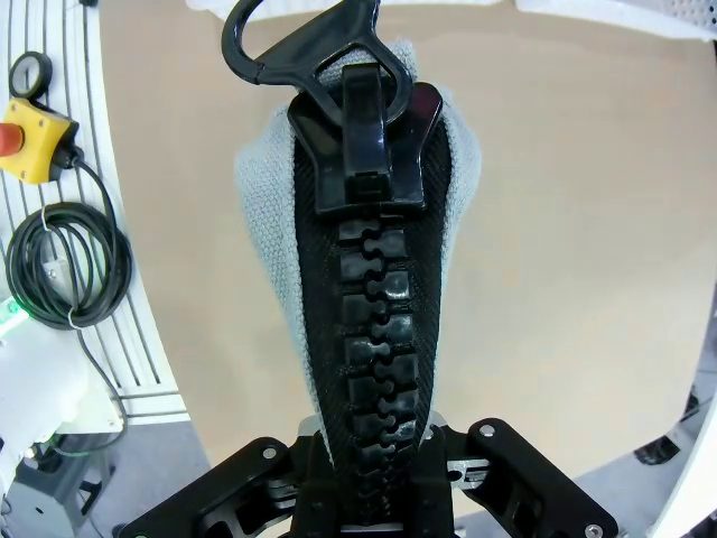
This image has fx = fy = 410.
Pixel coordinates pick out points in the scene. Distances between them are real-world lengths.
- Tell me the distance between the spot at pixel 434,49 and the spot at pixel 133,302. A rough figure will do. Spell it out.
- Forty centimetres
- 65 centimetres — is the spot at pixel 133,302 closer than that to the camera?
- Yes
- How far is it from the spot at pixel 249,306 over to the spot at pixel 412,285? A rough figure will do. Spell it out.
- Twenty-four centimetres
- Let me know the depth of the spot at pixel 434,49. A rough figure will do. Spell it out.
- Twenty-six centimetres
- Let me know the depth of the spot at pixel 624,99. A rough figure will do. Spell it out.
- Twenty-eight centimetres
